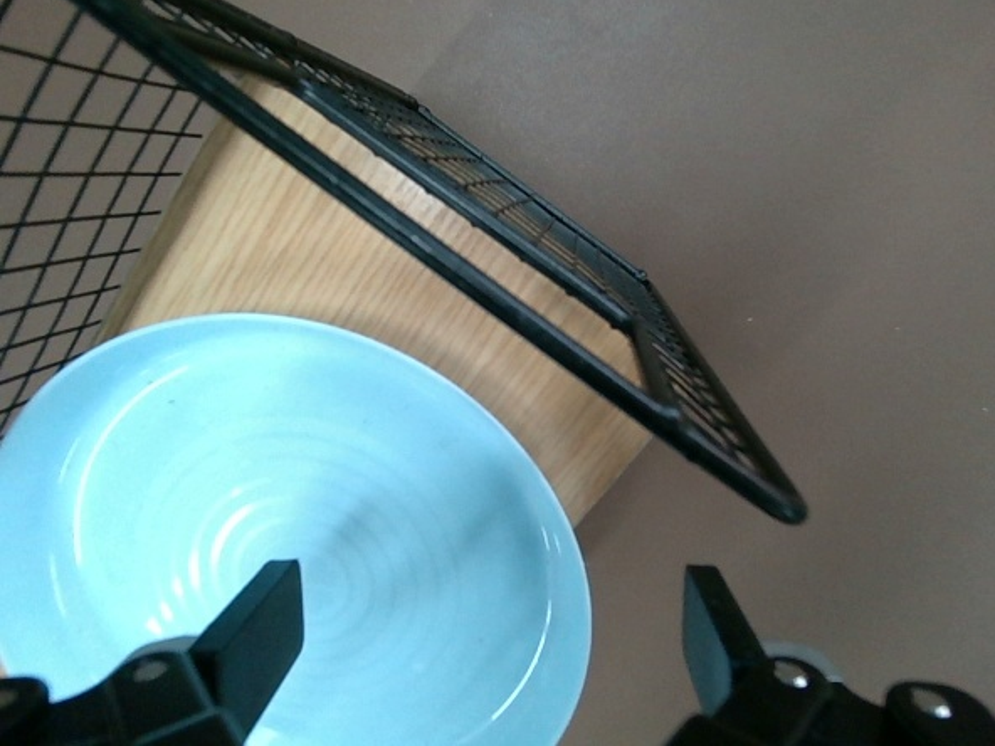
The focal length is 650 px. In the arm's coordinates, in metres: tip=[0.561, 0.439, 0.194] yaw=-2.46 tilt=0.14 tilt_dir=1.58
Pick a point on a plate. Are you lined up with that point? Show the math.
Plate: at (303, 494)
Where the gripper would land: (512, 527)
Offset right in the picture ≈ -0.064 m
Offset up in the picture ≈ 0.007 m
Picture right, in the arm's axes = (cos(yaw), sin(yaw)) = (cos(-2.46), sin(-2.46)) = (-0.777, -0.630)
Picture up, in the arm's axes = (-sin(yaw), cos(yaw)) = (0.630, -0.777)
Move = offset right · picture right + offset up · picture up = -0.064 · (-0.777, -0.630) + 0.007 · (0.630, -0.777) = (0.054, 0.035) m
Goal = tip + move = (0.561, 0.439) + (0.054, 0.035) = (0.615, 0.474) m
Distance to move = √(0.054² + 0.035²) = 0.064 m
Lined up (within 0.02 m)? 0.064 ≥ 0.02, so no
